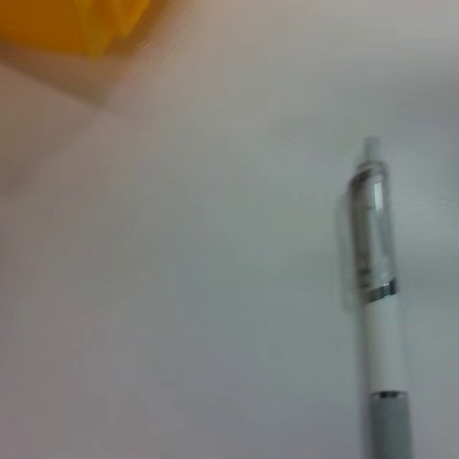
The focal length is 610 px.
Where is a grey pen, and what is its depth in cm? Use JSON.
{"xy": [370, 184], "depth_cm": 23.0}
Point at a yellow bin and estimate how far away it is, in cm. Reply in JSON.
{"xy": [64, 25], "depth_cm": 20.5}
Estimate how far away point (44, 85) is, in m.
0.243
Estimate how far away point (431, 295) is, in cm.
21.7
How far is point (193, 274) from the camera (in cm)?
21.7
